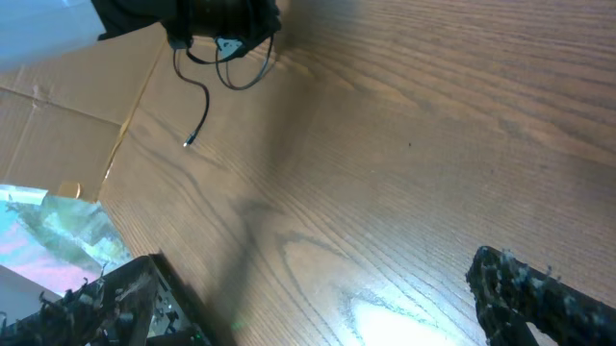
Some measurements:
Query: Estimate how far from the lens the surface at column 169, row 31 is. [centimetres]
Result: 32 cm from the camera.
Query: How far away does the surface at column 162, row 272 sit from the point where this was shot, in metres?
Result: Around 0.52 m.
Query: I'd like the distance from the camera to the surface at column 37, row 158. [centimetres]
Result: 68 cm, roughly.
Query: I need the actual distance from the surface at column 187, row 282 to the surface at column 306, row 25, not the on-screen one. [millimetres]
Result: Roughly 445 mm.
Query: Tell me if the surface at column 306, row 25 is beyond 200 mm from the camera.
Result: yes
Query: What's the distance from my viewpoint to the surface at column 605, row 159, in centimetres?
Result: Looks like 24 cm.
